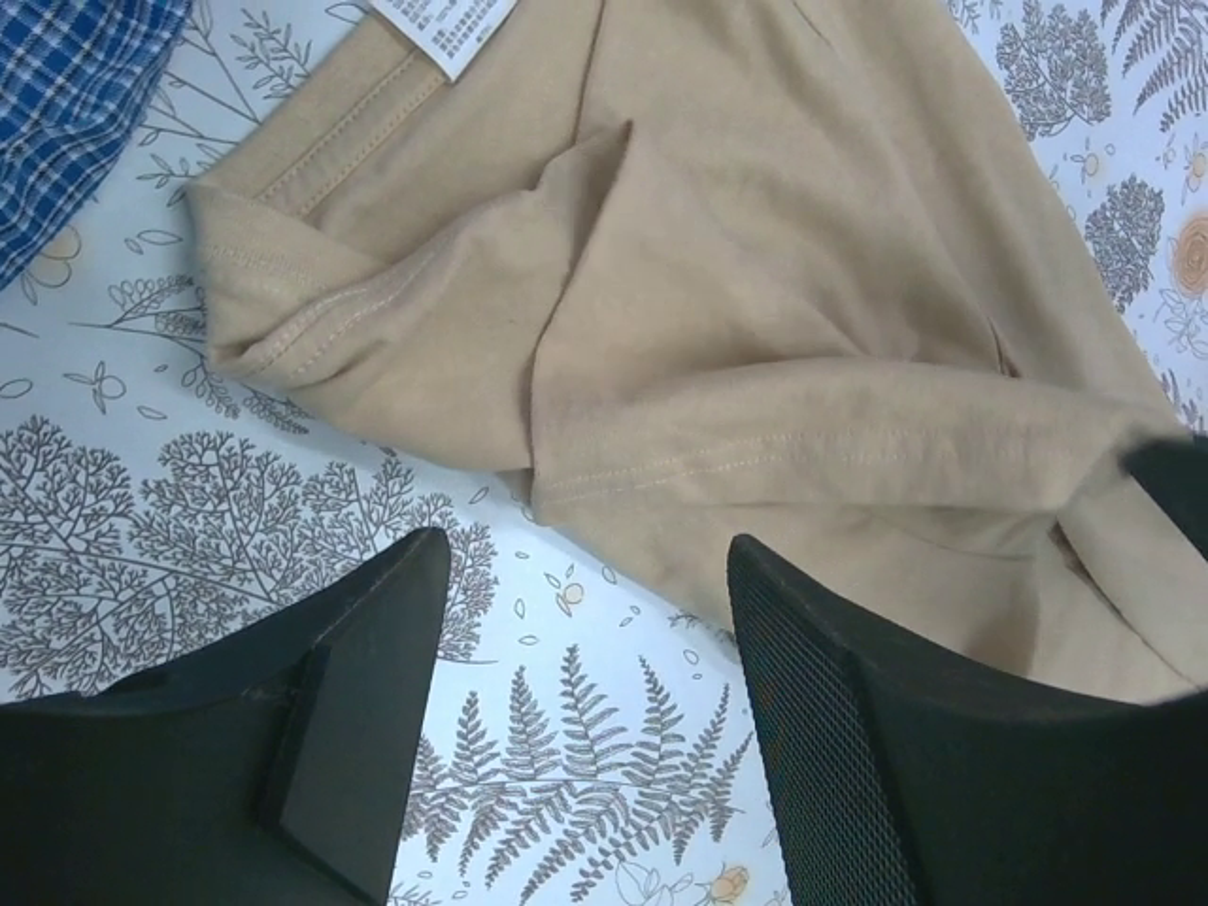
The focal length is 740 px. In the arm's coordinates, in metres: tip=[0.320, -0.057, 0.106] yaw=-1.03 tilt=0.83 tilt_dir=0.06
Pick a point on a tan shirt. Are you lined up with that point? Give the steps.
Tan shirt: at (793, 284)
Spot straight below the gripper: (456, 476)
Gap right in the image ≈ 0.118 m
Gap up in the image ≈ 0.061 m
Image right, in the arm's axes = (cos(yaw), sin(yaw)) = (cos(-1.03), sin(-1.03)) = (0.515, -0.857)
Image up, in the arm's axes = (-sin(yaw), cos(yaw)) = (0.857, 0.515)
Move = gap right × image right + gap up × image up = 0.118 × (0.515, -0.857) + 0.061 × (0.857, 0.515) = (0.113, -0.070) m
Goal = tip + move = (0.320, -0.057) + (0.113, -0.070) = (0.433, -0.127) m
Distance to move = √(0.113² + (-0.070)²) = 0.133 m
Lined up (within 0.02 m)? 0.133 ≥ 0.02, so no
